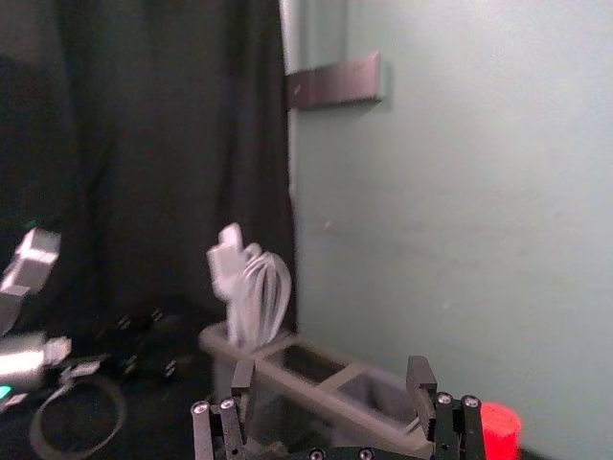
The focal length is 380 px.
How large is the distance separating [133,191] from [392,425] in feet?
2.46

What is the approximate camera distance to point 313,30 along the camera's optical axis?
90.5 cm

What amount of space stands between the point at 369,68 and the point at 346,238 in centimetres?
38.5

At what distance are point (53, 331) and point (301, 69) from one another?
0.77 m

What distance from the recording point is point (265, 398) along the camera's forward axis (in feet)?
1.16

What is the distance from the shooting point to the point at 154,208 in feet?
2.78

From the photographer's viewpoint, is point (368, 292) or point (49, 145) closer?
point (49, 145)

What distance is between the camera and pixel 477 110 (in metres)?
0.69

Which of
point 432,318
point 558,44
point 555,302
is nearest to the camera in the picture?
point 558,44

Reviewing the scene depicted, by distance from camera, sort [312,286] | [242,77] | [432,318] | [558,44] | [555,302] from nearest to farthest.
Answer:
1. [558,44]
2. [555,302]
3. [432,318]
4. [242,77]
5. [312,286]

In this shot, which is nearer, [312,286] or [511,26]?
[511,26]

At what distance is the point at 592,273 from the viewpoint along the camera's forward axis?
24.08 inches

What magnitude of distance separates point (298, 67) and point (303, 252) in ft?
1.56

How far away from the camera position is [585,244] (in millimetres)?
612

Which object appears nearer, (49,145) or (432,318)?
(49,145)

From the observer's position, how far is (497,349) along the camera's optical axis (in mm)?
727

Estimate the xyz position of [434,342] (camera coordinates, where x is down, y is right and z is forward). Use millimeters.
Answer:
(241, 277, 810)

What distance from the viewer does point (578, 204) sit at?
0.61 meters

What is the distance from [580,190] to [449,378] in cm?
44.8

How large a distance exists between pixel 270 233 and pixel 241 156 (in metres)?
0.21

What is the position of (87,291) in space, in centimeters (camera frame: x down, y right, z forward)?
(12.9, -46.1, 79.0)

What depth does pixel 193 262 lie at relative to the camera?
0.92 metres

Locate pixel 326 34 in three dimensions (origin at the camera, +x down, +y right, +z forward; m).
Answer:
(-0.463, 0.048, 0.885)
